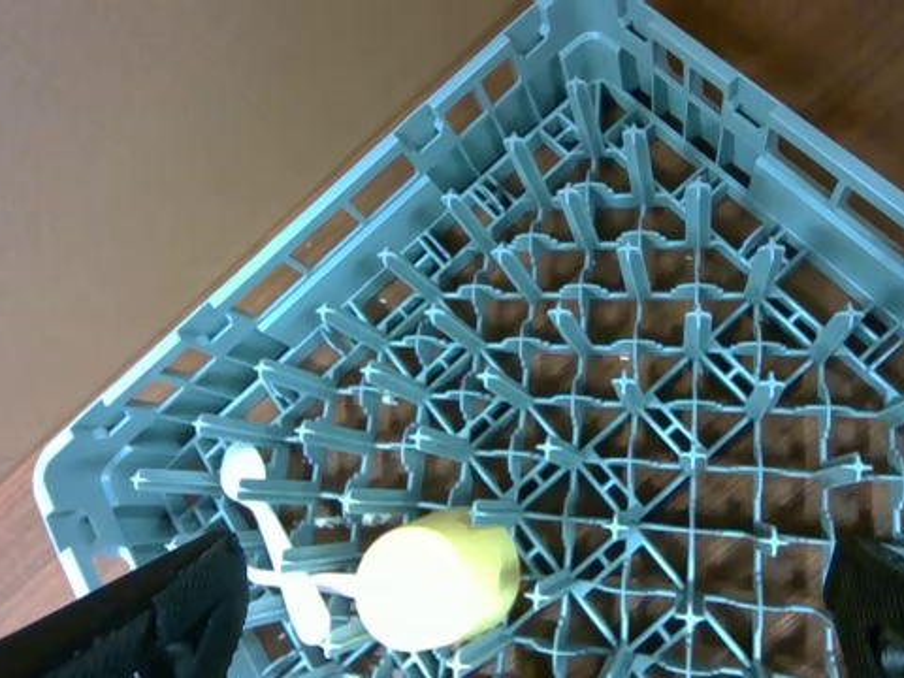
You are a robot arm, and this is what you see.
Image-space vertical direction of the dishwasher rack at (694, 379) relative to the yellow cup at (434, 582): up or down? up
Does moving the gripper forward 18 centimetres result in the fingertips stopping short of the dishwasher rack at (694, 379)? yes
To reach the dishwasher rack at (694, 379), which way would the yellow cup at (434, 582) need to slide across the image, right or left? right
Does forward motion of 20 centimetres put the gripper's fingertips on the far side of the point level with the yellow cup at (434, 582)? yes
